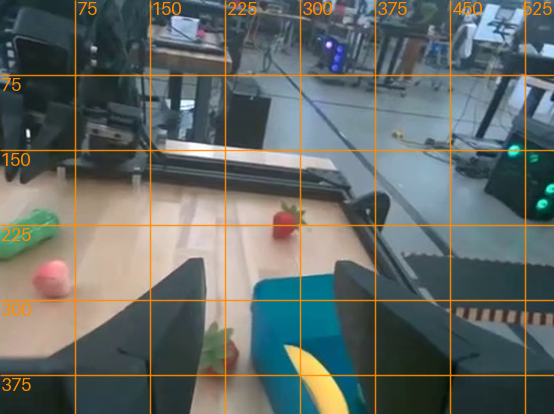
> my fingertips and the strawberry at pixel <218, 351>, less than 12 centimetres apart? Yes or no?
no
